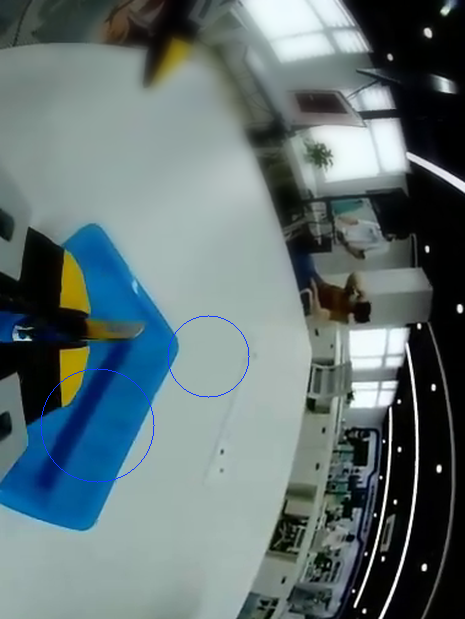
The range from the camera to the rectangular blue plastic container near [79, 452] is 14.3cm.
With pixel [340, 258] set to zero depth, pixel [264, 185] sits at -336.2cm.
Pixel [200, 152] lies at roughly 37.2cm from the camera.
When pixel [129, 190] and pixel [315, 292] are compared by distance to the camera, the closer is pixel [129, 190].
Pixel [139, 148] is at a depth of 24.7cm.
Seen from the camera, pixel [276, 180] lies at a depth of 228.1cm.
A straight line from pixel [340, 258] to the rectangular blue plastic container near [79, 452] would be 446.3cm long.
